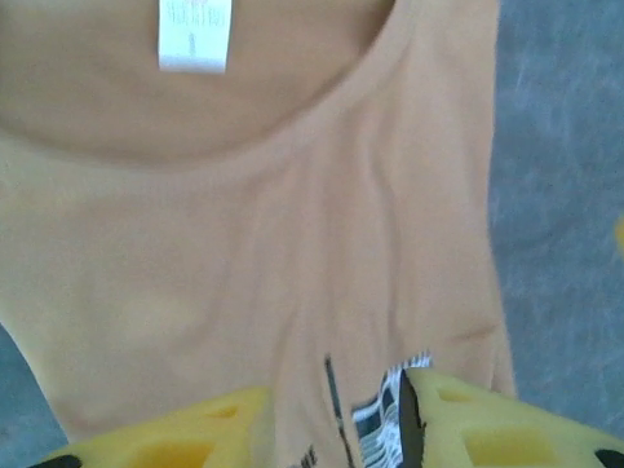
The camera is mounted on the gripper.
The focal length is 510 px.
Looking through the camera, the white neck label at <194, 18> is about 19 cm away.
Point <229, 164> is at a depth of 21 cm.
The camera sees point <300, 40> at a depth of 22 cm.
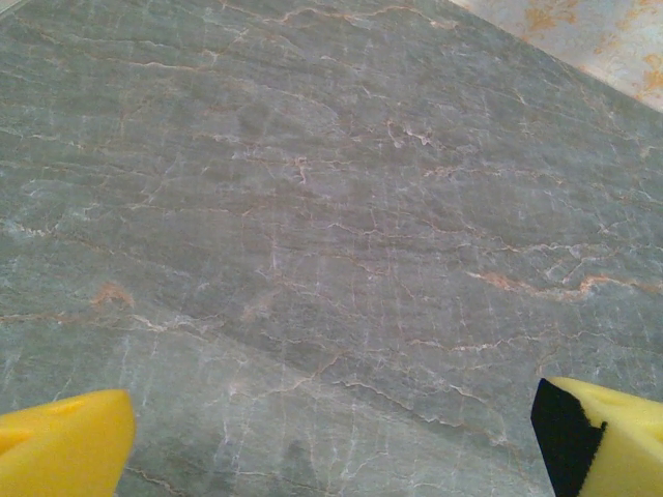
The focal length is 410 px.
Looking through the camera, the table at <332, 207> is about 27 cm away.
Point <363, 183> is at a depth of 29 cm.
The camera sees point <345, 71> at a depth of 34 cm.
